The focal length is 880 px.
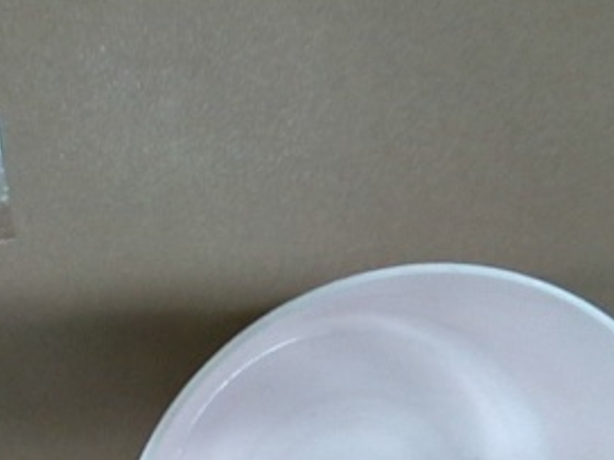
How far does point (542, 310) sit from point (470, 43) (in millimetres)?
70

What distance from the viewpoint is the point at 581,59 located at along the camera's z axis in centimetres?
21.1

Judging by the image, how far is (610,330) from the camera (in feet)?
0.54

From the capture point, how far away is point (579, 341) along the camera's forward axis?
17.2cm

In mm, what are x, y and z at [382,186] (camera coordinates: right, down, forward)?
(16, -10, 204)

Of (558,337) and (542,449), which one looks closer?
(558,337)

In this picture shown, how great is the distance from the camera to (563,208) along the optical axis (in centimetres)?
21.1

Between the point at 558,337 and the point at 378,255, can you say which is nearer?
the point at 558,337

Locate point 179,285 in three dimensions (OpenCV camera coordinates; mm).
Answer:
(-29, 13, 198)

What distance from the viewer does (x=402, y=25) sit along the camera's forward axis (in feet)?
0.67

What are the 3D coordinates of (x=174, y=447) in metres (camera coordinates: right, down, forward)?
(-0.029, 0.048, 0.189)

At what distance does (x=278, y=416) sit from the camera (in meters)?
0.20

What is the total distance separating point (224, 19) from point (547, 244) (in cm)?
9.0

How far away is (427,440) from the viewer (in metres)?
0.20

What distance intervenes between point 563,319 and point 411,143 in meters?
0.06

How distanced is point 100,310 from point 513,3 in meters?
0.12

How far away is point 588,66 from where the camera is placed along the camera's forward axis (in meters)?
0.21

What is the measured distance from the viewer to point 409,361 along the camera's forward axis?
0.20 m

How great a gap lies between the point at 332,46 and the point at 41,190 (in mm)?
74

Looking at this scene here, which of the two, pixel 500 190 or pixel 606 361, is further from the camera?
pixel 500 190

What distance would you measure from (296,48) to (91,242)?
0.211 feet
